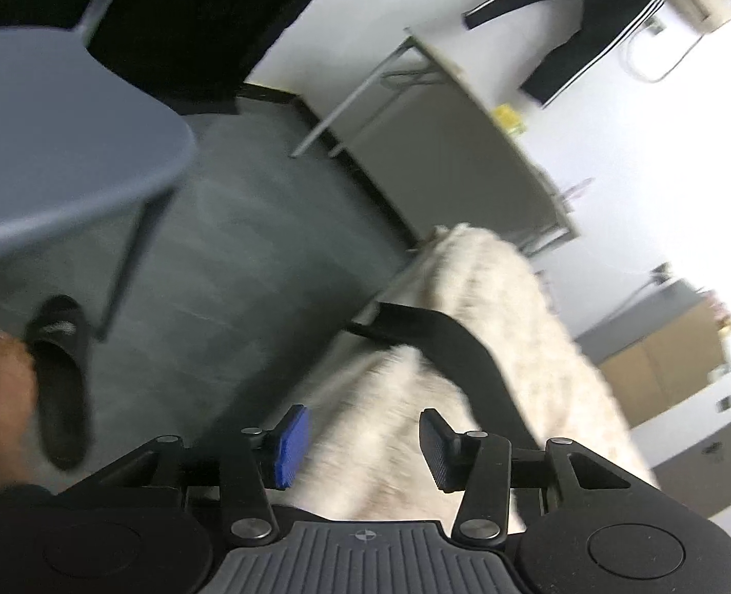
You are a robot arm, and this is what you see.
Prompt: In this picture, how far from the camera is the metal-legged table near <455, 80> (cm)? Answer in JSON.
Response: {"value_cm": 120.8}

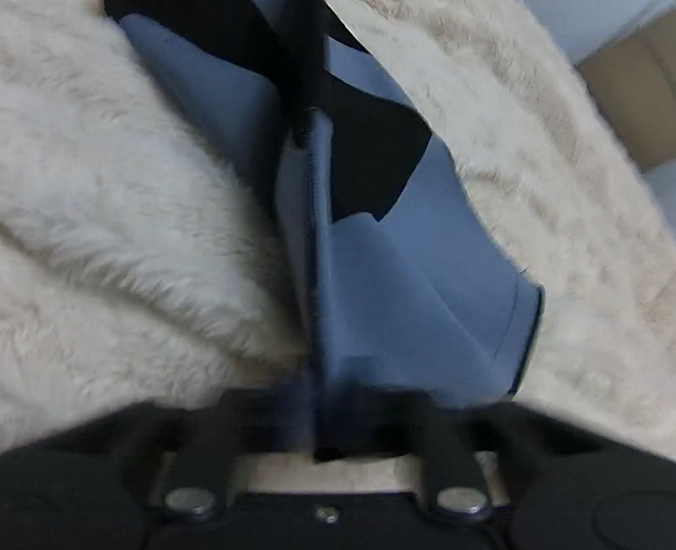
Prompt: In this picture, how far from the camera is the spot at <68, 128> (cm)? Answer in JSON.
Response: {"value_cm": 17.3}

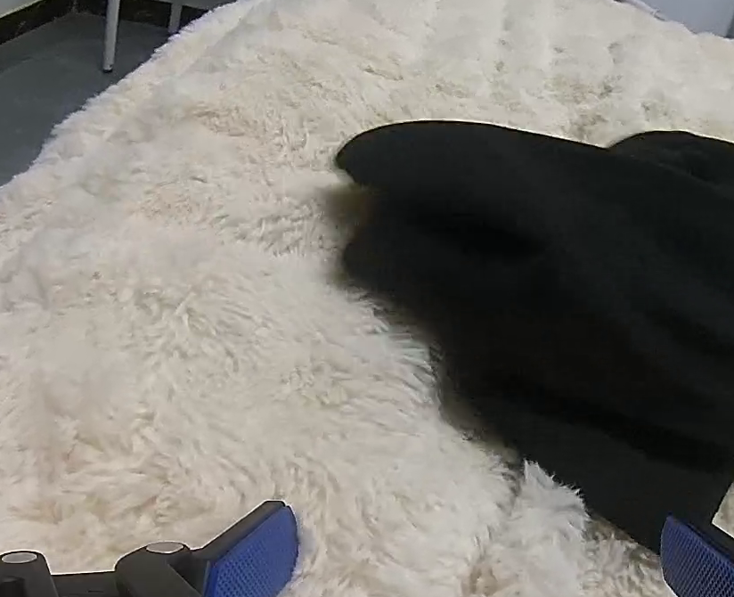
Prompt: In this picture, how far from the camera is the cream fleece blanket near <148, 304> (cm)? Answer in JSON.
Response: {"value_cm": 20.1}

